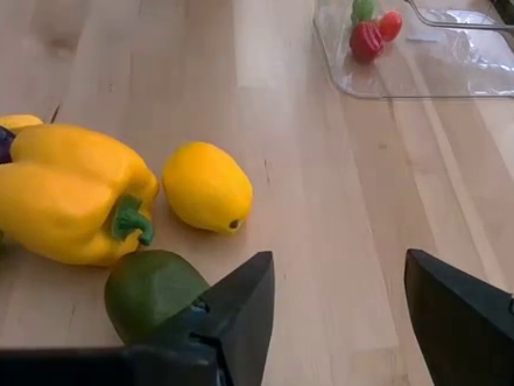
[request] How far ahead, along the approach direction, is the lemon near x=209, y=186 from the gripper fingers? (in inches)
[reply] The lemon near x=209, y=186 is 5.1in ahead.
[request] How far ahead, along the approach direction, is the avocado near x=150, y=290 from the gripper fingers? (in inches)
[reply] The avocado near x=150, y=290 is 2.7in ahead.
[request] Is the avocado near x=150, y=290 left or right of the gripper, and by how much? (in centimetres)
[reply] Just about 8.6cm to the left.
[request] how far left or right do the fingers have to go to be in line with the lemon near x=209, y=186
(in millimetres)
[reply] My estimate is 66mm to the left.
